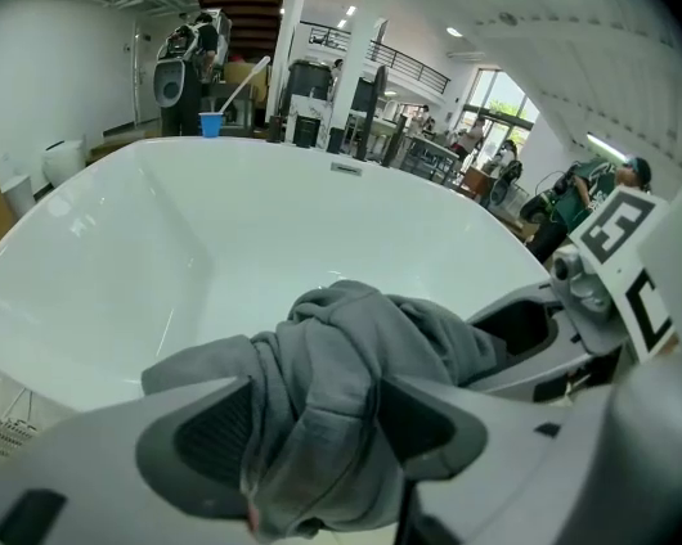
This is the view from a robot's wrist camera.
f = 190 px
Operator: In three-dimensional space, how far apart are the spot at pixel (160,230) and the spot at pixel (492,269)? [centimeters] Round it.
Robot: Approx. 125 cm.
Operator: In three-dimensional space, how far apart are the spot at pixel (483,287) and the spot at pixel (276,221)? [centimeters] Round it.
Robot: Approx. 90 cm.
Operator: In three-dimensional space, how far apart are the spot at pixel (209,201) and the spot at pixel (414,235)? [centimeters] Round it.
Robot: Approx. 82 cm.
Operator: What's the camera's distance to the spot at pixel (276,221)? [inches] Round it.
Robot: Approx. 26 in.
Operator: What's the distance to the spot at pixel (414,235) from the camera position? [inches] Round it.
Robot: Approx. 33 in.
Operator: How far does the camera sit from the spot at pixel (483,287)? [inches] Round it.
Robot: Approx. 30 in.
